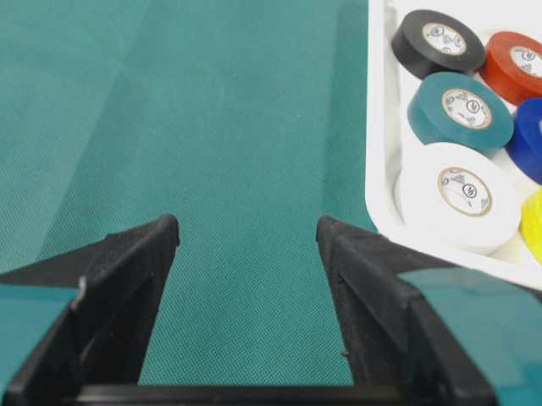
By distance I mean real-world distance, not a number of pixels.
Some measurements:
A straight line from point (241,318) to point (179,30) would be nine inches long.
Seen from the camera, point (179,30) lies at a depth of fifteen inches.
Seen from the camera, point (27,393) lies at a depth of three inches.
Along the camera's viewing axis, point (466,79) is sixteen inches out.
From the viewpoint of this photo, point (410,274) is four inches away.
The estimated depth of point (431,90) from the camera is fifteen inches.
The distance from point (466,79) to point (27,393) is fifteen inches.
